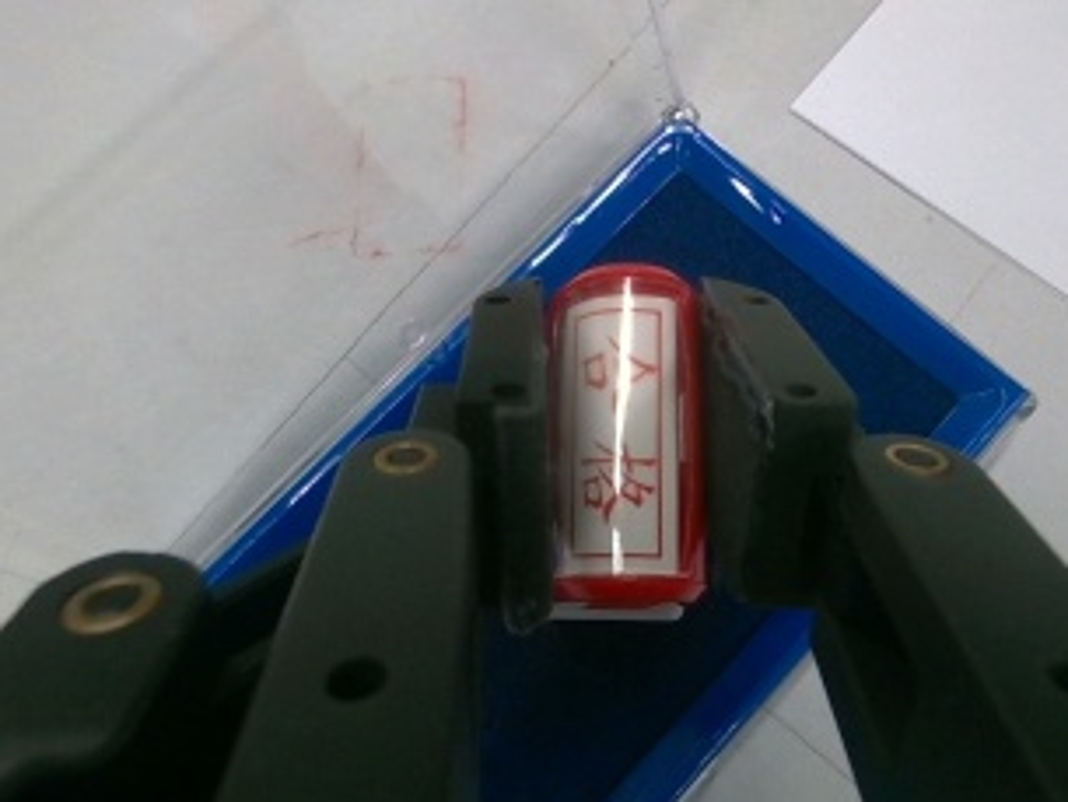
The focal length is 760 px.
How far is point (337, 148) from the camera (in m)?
0.168
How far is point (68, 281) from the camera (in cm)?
16.4
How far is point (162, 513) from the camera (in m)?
0.151
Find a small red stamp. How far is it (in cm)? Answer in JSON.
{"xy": [625, 429], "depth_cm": 10.3}
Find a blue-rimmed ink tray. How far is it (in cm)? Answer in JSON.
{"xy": [877, 376], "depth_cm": 13.5}
